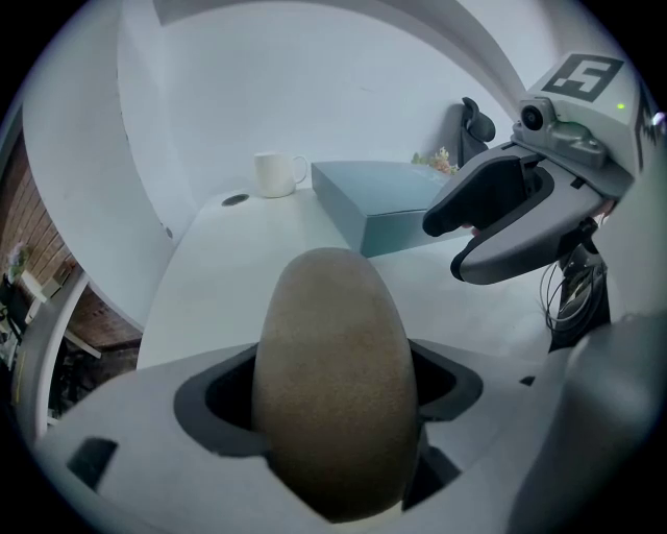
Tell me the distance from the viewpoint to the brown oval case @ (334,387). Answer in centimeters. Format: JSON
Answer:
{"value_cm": 5.2}
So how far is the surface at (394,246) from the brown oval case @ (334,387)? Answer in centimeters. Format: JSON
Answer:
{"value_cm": 17.1}
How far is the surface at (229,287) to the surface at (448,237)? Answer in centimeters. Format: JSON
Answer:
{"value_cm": 31.6}
